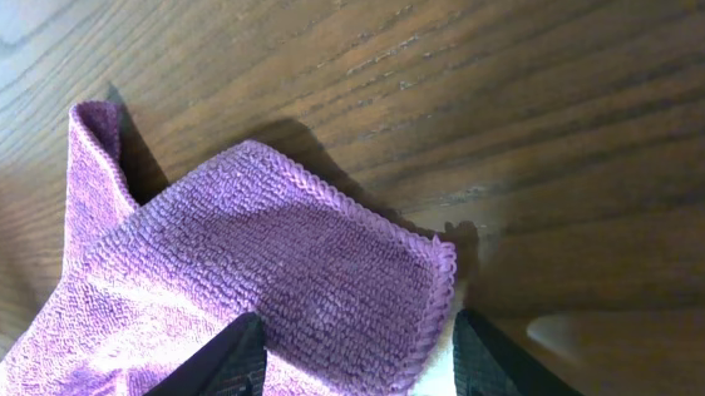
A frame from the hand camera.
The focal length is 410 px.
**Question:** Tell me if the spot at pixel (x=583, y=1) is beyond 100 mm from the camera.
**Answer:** No

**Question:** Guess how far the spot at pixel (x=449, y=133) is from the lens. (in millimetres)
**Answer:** 91 mm

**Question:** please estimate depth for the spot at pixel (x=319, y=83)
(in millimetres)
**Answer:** 111 mm

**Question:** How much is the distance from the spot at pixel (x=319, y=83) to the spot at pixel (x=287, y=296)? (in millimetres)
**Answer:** 57 mm

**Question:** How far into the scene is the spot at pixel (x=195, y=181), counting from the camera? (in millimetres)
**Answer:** 114 mm

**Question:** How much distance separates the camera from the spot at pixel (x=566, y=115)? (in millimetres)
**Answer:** 77 mm

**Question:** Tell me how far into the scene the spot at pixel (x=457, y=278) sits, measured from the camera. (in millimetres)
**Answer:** 95 mm

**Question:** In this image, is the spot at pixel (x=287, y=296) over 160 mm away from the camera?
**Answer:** No

